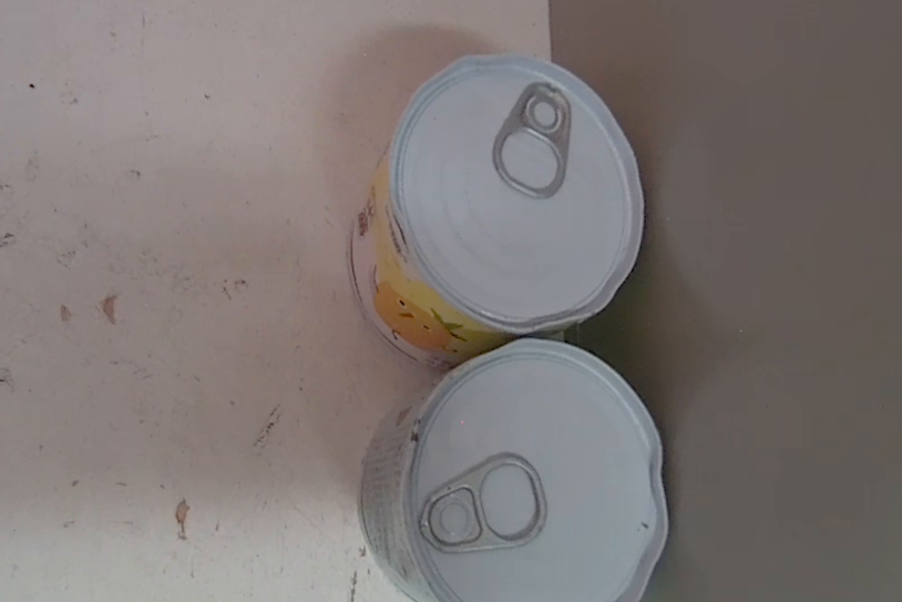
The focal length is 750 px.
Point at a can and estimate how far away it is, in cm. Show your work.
Location: (499, 225)
Endpoints: (445, 69), (531, 334)
Size in the image = √((531 - 445)² + (334 - 69)²) = 279 px
True size ≈ 7.1 cm
Distance = focal length × true size / size in the image = 750 × 7.1 / 279 = 19.1 cm
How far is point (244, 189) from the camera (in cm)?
24.5
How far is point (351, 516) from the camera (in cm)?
23.9
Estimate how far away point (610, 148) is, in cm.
21.3
